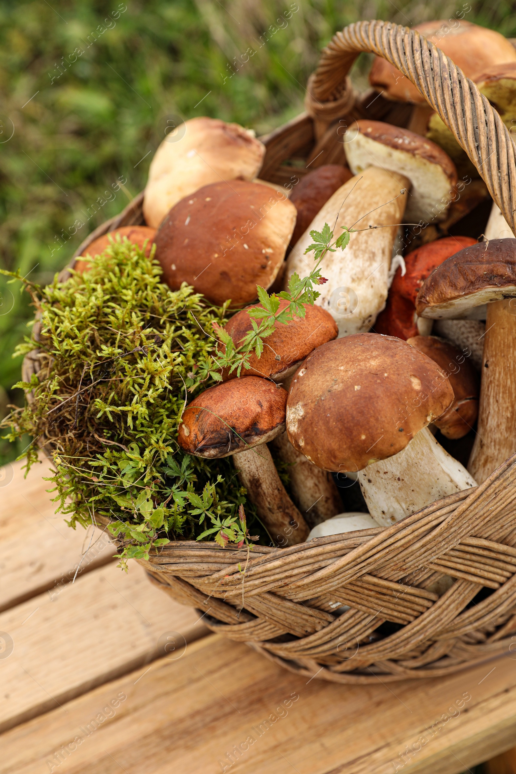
At what distance from the camera does the brown mushroom cap at (362,400) appear? Answer in inches. Number only.
13

The white mushroom stem at (361,252) vs the wild mushroom at (282,372), which is nearer the lens?
wild mushroom

Of pixel (419,386) and pixel (382,508), which sits deeper in the scene?
pixel (382,508)

depth from camera for pixel (219,209)
Answer in inches. Number only.
16

